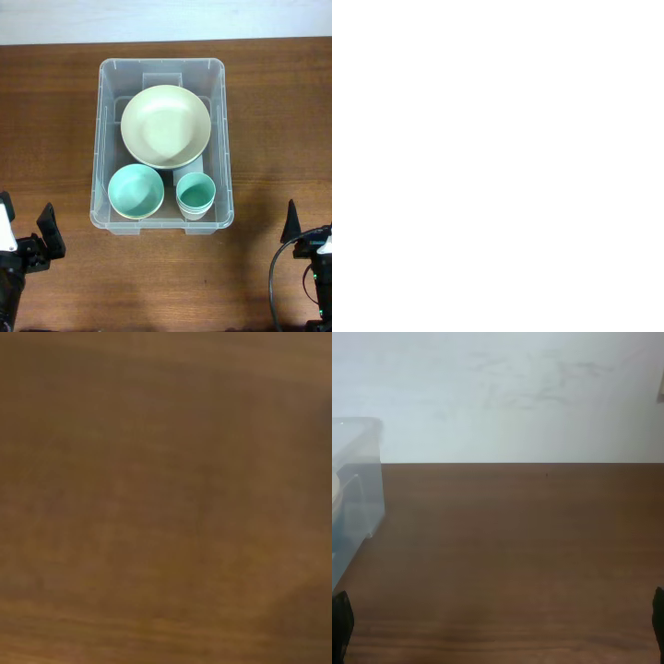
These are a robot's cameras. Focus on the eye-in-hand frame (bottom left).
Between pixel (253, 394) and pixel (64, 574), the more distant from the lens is pixel (253, 394).
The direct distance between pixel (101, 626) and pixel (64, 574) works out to 44 mm.
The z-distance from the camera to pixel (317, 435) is 513 mm.
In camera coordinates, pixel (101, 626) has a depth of 402 mm.
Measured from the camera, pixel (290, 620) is 412 mm away.
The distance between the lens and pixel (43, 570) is 424 mm.
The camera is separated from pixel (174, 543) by 443 mm.
